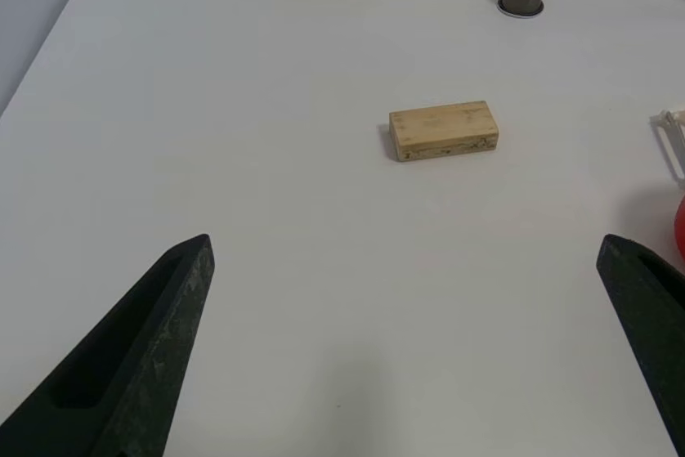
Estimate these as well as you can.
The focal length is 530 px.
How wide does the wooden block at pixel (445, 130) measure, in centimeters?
That'd be about 3.1 cm.
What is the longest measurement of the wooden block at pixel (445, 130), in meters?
That's around 0.062 m.
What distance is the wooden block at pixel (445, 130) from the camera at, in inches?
It's roughly 12.1 in from the lens.
